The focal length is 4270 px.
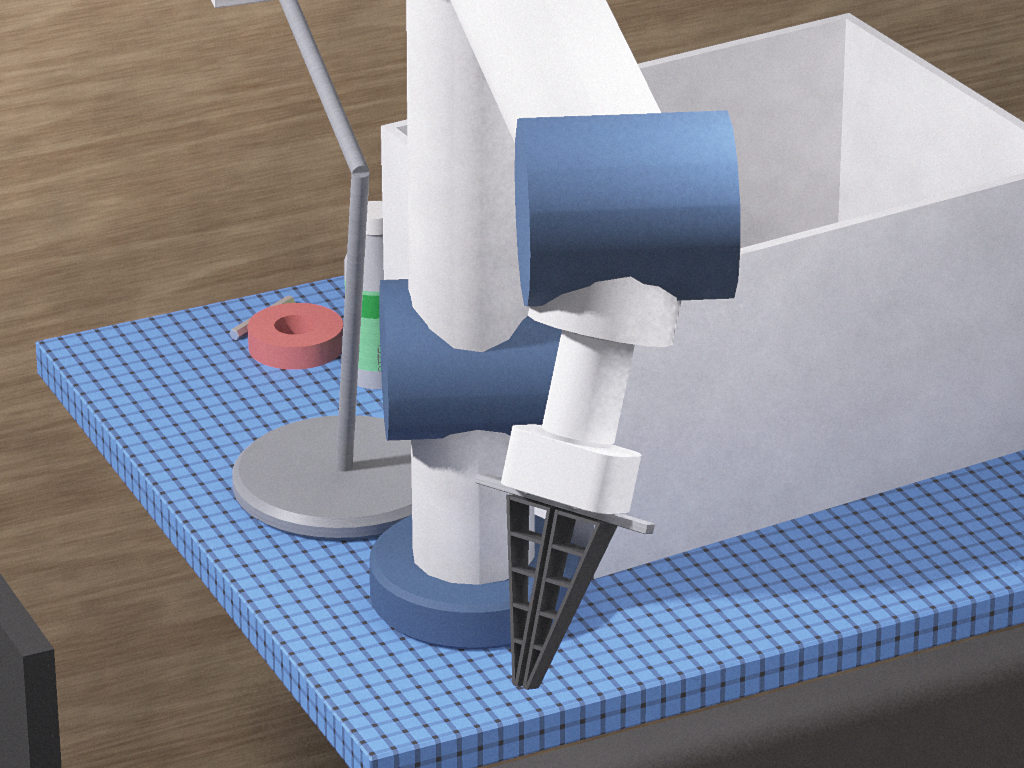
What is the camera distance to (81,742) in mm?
3782

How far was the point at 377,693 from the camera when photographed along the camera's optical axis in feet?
9.160

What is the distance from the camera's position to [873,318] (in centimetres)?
294.7

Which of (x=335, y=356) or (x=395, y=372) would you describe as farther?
(x=335, y=356)

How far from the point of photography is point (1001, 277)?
2.992m

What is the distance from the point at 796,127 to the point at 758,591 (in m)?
0.468

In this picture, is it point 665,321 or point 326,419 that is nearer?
point 665,321

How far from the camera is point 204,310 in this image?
10.723ft

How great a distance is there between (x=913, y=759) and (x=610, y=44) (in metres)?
1.693

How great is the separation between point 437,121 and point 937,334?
1.610ft

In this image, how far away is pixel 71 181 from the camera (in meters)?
3.528

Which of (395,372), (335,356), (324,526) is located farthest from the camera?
(335,356)

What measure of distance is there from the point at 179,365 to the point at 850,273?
1.821ft

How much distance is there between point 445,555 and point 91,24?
0.809 m

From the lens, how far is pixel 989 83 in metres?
3.901

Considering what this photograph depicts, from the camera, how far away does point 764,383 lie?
2.922m

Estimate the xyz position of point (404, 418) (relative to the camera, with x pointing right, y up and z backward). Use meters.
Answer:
(-0.070, -0.022, -2.770)

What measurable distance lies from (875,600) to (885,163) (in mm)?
445

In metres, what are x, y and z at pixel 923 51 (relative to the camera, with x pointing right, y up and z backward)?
(0.371, 0.300, -3.852)

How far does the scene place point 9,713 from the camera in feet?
8.589

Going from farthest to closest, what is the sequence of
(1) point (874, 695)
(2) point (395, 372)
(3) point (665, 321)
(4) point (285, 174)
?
1. (1) point (874, 695)
2. (4) point (285, 174)
3. (2) point (395, 372)
4. (3) point (665, 321)

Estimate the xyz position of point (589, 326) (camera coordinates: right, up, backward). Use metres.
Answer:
(0.043, 0.032, -2.359)
